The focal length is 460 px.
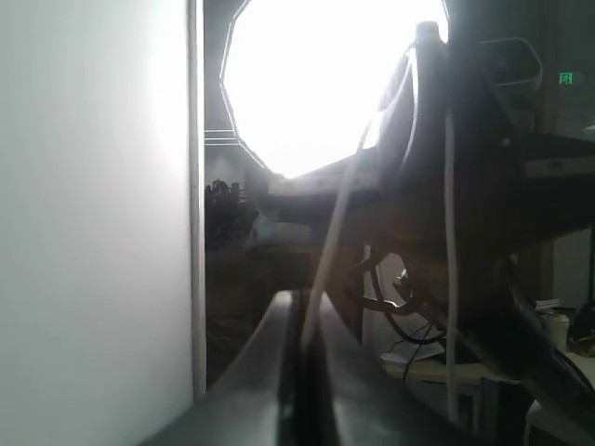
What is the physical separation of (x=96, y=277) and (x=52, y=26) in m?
0.49

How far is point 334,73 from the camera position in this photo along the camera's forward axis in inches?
70.76

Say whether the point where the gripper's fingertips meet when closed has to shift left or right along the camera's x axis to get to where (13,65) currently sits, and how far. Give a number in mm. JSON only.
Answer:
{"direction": "left", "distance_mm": 446}

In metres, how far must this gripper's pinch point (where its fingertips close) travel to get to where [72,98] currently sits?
0.89

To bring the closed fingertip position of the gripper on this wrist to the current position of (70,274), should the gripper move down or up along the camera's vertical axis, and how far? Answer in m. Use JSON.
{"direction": "down", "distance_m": 0.106}

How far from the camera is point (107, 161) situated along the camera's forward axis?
0.99m

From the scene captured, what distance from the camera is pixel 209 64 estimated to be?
2.26m

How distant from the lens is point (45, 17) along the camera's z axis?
2.602 ft

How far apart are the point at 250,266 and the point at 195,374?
170.1 cm

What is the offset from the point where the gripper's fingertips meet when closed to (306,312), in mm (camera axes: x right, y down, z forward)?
(1, -7, -18)

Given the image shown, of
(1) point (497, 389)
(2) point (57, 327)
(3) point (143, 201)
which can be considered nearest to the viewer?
(2) point (57, 327)

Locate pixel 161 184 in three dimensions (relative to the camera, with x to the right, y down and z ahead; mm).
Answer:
(-364, -48, 1241)

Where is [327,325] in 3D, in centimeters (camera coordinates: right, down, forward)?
(0.7, 2.6, 9.5)

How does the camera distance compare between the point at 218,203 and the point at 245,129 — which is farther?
the point at 218,203

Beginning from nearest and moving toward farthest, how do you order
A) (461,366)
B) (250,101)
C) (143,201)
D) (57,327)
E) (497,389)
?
(57,327) < (143,201) < (497,389) < (461,366) < (250,101)

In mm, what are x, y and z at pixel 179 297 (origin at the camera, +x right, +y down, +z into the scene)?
(-348, 287, 1377)

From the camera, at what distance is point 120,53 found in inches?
40.69

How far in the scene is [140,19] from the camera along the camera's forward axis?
1.12 m

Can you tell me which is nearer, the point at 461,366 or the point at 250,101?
the point at 461,366

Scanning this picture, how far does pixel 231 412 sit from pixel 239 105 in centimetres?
185.6

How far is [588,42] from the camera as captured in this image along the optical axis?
3372 millimetres

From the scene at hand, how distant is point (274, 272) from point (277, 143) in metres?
1.48

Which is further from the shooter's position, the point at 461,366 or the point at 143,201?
the point at 461,366

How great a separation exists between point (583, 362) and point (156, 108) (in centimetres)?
146.3

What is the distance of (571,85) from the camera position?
11.151 ft

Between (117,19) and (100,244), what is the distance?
49.6cm

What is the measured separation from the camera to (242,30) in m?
1.83
